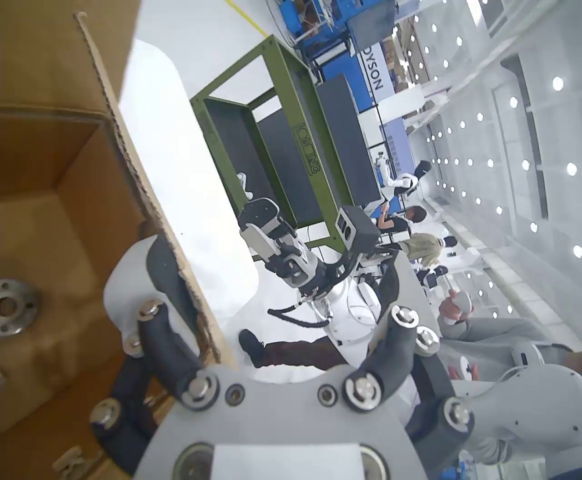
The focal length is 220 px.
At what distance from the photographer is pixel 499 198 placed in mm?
4136

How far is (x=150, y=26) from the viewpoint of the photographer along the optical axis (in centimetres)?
118.8

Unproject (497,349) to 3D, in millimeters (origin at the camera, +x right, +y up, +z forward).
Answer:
(693, -349, 643)

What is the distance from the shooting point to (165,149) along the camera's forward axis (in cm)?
40.4

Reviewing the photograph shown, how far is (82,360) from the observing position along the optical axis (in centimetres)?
23.4

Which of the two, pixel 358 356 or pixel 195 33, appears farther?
pixel 195 33

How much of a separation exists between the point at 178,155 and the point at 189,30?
1827mm

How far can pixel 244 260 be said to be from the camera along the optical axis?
0.54m

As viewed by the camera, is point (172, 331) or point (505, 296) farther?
point (505, 296)

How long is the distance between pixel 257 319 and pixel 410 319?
150.2 cm

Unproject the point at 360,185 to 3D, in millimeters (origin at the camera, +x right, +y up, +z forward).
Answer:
(464, 336, 1284)

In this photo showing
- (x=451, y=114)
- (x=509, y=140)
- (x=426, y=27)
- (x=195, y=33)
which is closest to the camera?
(x=195, y=33)

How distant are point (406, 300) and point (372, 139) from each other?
18.466ft

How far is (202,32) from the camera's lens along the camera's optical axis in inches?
63.96

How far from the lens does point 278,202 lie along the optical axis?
1178mm

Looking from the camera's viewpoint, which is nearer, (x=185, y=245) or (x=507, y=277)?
(x=185, y=245)

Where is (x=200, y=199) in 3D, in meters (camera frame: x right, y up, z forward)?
(-0.174, 0.090, 0.456)

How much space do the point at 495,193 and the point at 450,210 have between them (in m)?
1.24

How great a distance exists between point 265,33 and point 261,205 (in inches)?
150.44

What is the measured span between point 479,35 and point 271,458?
5.51 m

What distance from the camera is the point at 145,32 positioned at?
115.1 centimetres

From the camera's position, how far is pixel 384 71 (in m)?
4.03

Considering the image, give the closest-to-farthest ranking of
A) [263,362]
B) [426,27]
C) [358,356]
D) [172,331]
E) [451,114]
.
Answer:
1. [172,331]
2. [358,356]
3. [263,362]
4. [426,27]
5. [451,114]
